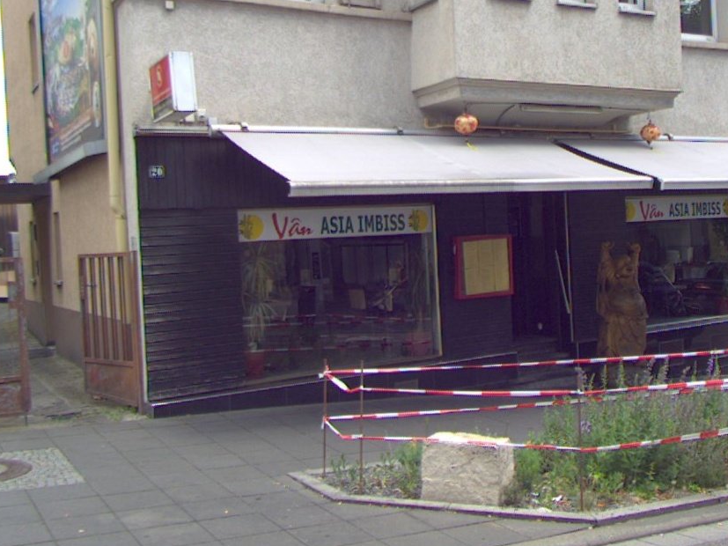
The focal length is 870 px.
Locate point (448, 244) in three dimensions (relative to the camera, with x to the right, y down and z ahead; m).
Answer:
(0.99, -0.32, 10.06)

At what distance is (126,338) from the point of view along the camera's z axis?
28.6 ft

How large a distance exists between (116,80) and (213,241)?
1.78 metres

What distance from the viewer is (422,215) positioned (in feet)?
33.3

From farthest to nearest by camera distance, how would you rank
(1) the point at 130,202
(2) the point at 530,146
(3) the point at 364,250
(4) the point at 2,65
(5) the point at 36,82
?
(4) the point at 2,65, (3) the point at 364,250, (5) the point at 36,82, (2) the point at 530,146, (1) the point at 130,202

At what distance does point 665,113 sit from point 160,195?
7.19 metres

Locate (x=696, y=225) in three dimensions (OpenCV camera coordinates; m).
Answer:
(5.47, -0.76, 14.00)

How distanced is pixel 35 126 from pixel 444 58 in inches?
281

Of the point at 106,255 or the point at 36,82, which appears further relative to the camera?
the point at 36,82

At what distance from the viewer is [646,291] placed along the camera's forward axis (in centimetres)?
1323

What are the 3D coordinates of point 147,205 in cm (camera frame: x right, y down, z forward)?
(-208, -63, 846)

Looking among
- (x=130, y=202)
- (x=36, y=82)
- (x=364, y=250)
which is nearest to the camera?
(x=130, y=202)

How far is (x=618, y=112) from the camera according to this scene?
11.4 metres

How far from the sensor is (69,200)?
11.3 meters

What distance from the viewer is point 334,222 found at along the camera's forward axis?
9.61 meters

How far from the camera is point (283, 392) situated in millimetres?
9013

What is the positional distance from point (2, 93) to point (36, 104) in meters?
4.12

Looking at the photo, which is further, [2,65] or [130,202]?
[2,65]

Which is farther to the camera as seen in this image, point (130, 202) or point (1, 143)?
point (1, 143)

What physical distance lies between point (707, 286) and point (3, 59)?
12972 millimetres

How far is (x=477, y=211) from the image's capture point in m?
10.2

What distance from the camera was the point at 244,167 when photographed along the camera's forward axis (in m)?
8.86

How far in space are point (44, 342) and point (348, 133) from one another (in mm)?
7611
